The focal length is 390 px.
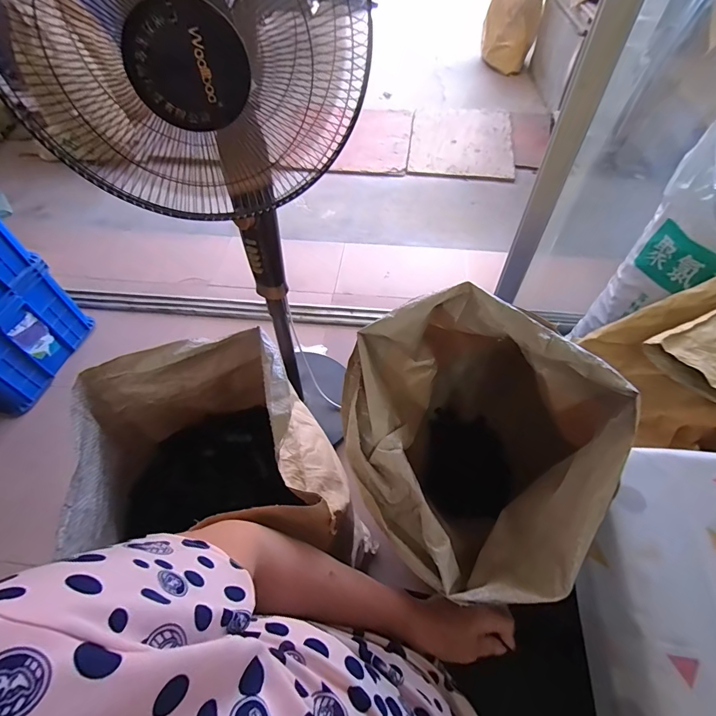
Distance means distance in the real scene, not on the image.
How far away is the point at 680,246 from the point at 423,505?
798 mm

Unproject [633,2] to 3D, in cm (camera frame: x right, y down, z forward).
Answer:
(47.2, -60.9, 67.0)

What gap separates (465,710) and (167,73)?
2.390 feet

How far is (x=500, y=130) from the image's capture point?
2029 mm

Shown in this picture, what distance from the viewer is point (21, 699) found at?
13.6 centimetres

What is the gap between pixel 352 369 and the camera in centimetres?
55.9

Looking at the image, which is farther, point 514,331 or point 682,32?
point 682,32

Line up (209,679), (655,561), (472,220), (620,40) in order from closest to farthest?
(209,679) → (655,561) → (620,40) → (472,220)

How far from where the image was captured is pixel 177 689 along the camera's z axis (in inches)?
6.90

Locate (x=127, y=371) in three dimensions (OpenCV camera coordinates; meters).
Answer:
(-0.314, 0.018, 0.532)

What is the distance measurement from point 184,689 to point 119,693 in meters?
0.036

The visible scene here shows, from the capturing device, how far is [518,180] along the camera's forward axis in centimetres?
185.2

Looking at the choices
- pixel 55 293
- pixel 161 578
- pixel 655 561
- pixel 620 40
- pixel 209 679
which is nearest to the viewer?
pixel 209 679

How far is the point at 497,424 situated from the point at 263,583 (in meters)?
0.683

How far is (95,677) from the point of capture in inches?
5.91

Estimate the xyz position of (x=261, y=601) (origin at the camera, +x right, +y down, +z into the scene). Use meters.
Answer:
(-0.090, 0.226, 0.362)

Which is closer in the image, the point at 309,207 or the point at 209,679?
the point at 209,679

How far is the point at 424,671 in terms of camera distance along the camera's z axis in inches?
15.95

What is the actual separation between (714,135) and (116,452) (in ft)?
3.910

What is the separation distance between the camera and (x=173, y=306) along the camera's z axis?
142.9 centimetres

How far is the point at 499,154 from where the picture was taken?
1948 mm

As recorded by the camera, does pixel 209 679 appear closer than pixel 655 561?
Yes

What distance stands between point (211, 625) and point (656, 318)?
2.948ft
